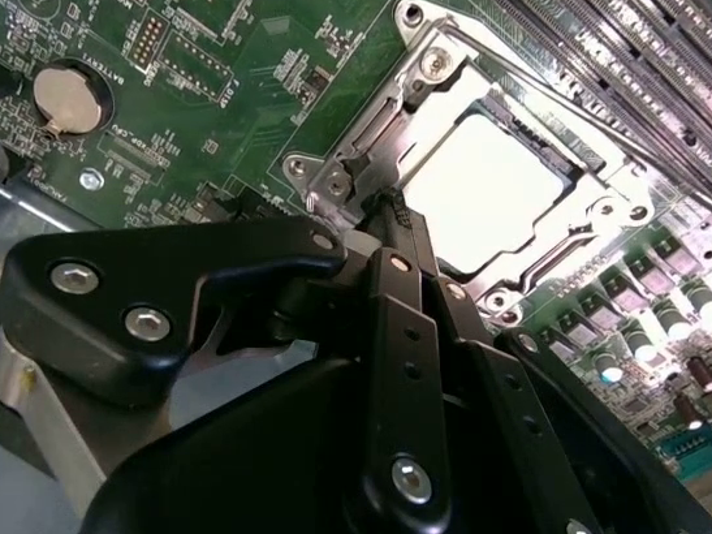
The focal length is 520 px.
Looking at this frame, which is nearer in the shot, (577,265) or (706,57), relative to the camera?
(706,57)

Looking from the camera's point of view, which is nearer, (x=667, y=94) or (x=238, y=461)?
(x=238, y=461)

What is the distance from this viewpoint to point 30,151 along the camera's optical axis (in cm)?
16.8

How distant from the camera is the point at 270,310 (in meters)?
0.111

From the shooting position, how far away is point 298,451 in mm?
71

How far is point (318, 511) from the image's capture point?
64 mm

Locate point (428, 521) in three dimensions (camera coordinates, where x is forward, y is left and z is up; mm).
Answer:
(61, -9, -30)

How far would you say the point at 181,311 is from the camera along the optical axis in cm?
8.0

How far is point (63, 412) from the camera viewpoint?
0.069 m

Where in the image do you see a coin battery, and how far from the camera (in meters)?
[67, 99], 0.151 meters

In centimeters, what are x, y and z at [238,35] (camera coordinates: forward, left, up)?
(14.3, 3.3, 6.5)

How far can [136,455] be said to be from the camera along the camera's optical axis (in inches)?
2.46

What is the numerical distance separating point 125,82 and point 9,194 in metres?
0.058

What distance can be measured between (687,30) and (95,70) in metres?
0.165

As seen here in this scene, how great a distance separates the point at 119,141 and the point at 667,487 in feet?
0.558

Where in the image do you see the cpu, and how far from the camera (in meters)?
[488,194], 0.157 meters

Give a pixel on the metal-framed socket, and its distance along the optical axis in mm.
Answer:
[428,64], 139 mm

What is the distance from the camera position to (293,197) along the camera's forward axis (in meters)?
0.171

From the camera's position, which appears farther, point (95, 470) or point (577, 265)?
point (577, 265)

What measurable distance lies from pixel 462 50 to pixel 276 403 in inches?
4.21
